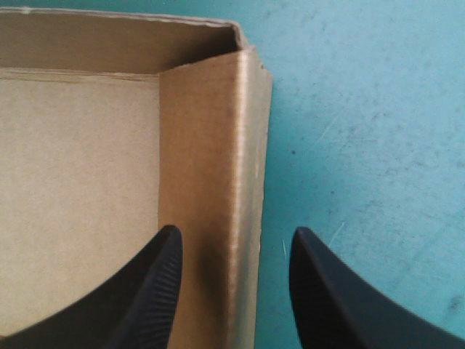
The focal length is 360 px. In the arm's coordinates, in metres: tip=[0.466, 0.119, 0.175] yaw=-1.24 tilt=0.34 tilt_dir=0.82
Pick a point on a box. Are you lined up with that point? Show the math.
Box: at (134, 114)
Going straight down, the gripper lands at: (257, 205)
Error right in the image ~ -0.073 m
Error up in the image ~ 0.050 m
Image right, in the arm's axes = (cos(yaw), sin(yaw)) = (cos(-1.24), sin(-1.24)) = (0.325, -0.946)
Image up, in the arm's axes = (-sin(yaw), cos(yaw)) = (0.946, 0.325)
Move = error right * image right + error up * image up = -0.073 * (0.325, -0.946) + 0.050 * (0.946, 0.325) = (0.024, 0.085) m
Goal = tip + move = (0.466, 0.119) + (0.024, 0.085) = (0.490, 0.204) m
Length of the move = sqrt(0.024**2 + 0.085**2) = 0.088 m
Lined up (within 0.02 m)? 0.088 >= 0.02, so no
